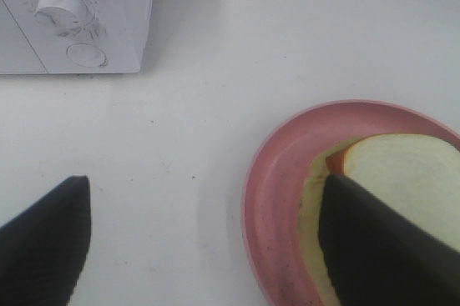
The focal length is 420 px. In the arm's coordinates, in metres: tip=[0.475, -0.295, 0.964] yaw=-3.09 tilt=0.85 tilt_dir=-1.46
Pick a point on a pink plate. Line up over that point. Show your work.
Pink plate: pixel (261, 197)
Going straight down, the gripper lands at: (216, 277)
Gap right in the picture: about 0.038 m
Gap up in the picture: about 0.061 m
Picture right, in the arm's axes = (cos(yaw), sin(yaw)) = (cos(-3.09), sin(-3.09)) = (-0.999, -0.052)
Picture up, in the arm's axes = (-sin(yaw), cos(yaw)) = (0.052, -0.999)
Move = gap right * picture right + gap up * picture up = 0.038 * (-0.999, -0.052) + 0.061 * (0.052, -0.999) = (-0.035, -0.063) m
Goal = tip + move = (0.475, -0.295) + (-0.035, -0.063) = (0.440, -0.358) m
Distance to move = sqrt((-0.035)^2 + (-0.063)^2) = 0.072 m
Lined up before moving (within 0.02 m)? 0.072 >= 0.02, so no
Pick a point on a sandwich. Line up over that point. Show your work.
Sandwich: pixel (406, 172)
Going straight down, the gripper lands at: (216, 277)
Gap right in the picture: about 0.141 m
Gap up in the picture: about 0.067 m
Picture right, in the arm's axes = (cos(yaw), sin(yaw)) = (cos(-3.09), sin(-3.09)) = (-0.999, -0.052)
Picture up, in the arm's axes = (-sin(yaw), cos(yaw)) = (0.052, -0.999)
Move = gap right * picture right + gap up * picture up = 0.141 * (-0.999, -0.052) + 0.067 * (0.052, -0.999) = (-0.137, -0.074) m
Goal = tip + move = (0.475, -0.295) + (-0.137, -0.074) = (0.338, -0.369) m
Distance to move = sqrt((-0.137)^2 + (-0.074)^2) = 0.156 m
Lined up before moving (within 0.02 m)? 0.156 >= 0.02, so no
